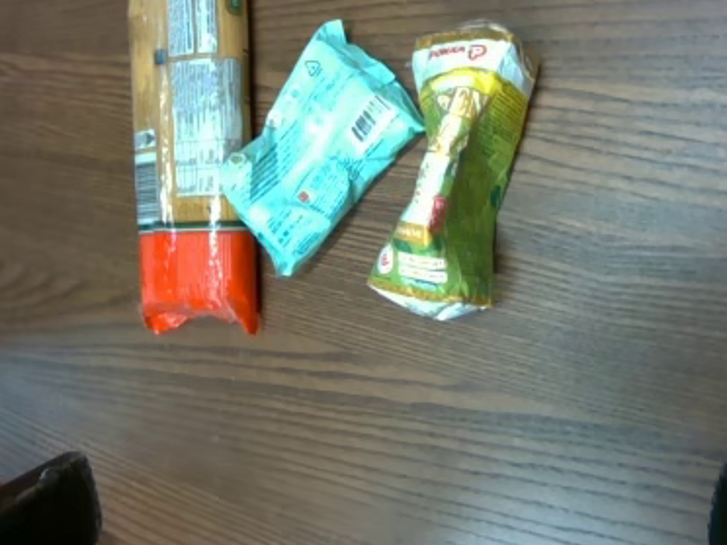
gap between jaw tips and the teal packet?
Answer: 27.1 centimetres
